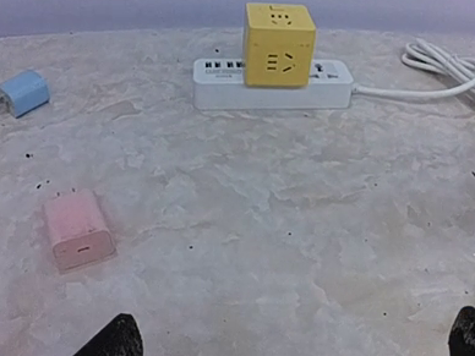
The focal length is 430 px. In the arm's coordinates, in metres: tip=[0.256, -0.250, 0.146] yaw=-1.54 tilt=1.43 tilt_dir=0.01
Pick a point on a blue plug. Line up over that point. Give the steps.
Blue plug: pixel (23, 93)
Spot straight below the gripper: below the picture
Error right in the picture ≈ -0.243 m
Error up in the picture ≈ 0.268 m
Picture right, in the arm's axes = (cos(yaw), sin(yaw)) = (cos(-1.54), sin(-1.54)) = (0.031, -1.000)
Picture up, in the arm's axes = (-sin(yaw), cos(yaw)) = (1.000, 0.031)
Move = error right × picture right + error up × picture up = -0.243 × (0.031, -1.000) + 0.268 × (1.000, 0.031) = (0.260, 0.251) m
Goal = tip + move = (0.256, -0.250) + (0.260, 0.251) = (0.516, 0.001) m
Distance to move = √(0.260² + 0.251²) = 0.361 m
Lined up before the move (within 0.02 m)? 0.361 ≥ 0.02, so no
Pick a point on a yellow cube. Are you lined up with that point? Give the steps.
Yellow cube: pixel (279, 38)
Spot straight below the gripper: below the picture
Error right in the picture ≈ -0.001 m
Error up in the picture ≈ 0.297 m
Picture right, in the arm's axes = (cos(yaw), sin(yaw)) = (cos(-1.54), sin(-1.54)) = (0.031, -1.000)
Picture up, in the arm's axes = (-sin(yaw), cos(yaw)) = (1.000, 0.031)
Move = error right × picture right + error up × picture up = -0.001 × (0.031, -1.000) + 0.297 × (1.000, 0.031) = (0.297, 0.010) m
Goal = tip + move = (0.256, -0.250) + (0.297, 0.010) = (0.553, -0.240) m
Distance to move = √(0.297² + 0.010²) = 0.297 m
Lined up (within 0.02 m)? 0.297 ≥ 0.02, so no
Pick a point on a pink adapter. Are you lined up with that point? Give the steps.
Pink adapter: pixel (81, 237)
Spot straight below the gripper: below the picture
Error right in the picture ≈ -0.116 m
Error up in the picture ≈ 0.111 m
Picture right, in the arm's axes = (cos(yaw), sin(yaw)) = (cos(-1.54), sin(-1.54)) = (0.031, -1.000)
Picture up, in the arm's axes = (-sin(yaw), cos(yaw)) = (1.000, 0.031)
Move = error right × picture right + error up × picture up = -0.116 × (0.031, -1.000) + 0.111 × (1.000, 0.031) = (0.107, 0.119) m
Goal = tip + move = (0.256, -0.250) + (0.107, 0.119) = (0.363, -0.131) m
Distance to move = √(0.107² + 0.119²) = 0.160 m
Lined up (within 0.02 m)? 0.160 ≥ 0.02, so no
